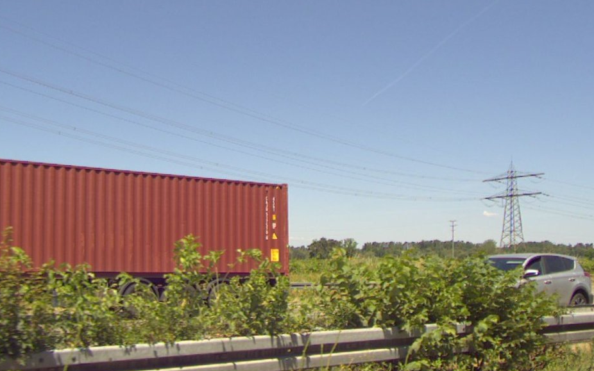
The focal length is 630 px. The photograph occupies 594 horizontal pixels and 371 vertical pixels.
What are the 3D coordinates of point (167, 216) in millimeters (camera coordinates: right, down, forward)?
(-3718, 858, 17796)

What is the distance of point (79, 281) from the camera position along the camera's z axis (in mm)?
4463

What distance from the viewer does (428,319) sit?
6271 millimetres

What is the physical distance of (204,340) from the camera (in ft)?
15.3

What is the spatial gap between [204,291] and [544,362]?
3340mm

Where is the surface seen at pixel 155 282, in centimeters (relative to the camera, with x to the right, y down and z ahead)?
(-106, 69, 460)

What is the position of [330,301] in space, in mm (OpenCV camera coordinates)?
(296, 1044, 5932)

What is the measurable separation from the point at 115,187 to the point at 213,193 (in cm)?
314

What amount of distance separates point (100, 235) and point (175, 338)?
12709 mm

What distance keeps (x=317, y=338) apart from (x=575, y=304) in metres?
5.46

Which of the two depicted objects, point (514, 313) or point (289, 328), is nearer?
point (289, 328)

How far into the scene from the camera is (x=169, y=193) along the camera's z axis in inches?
704

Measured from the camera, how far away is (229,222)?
19.1 metres

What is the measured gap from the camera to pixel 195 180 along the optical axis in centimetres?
1848

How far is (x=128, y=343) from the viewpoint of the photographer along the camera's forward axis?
14.1ft

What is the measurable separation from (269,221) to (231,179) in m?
1.88

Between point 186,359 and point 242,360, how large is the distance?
0.48 meters

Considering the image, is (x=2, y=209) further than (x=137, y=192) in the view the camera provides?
No

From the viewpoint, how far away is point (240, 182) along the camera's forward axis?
1945 centimetres

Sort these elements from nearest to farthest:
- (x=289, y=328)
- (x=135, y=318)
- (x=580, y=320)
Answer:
(x=135, y=318) < (x=289, y=328) < (x=580, y=320)

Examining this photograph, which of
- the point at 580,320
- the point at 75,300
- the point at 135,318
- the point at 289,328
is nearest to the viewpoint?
the point at 75,300

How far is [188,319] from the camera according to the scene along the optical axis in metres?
4.66
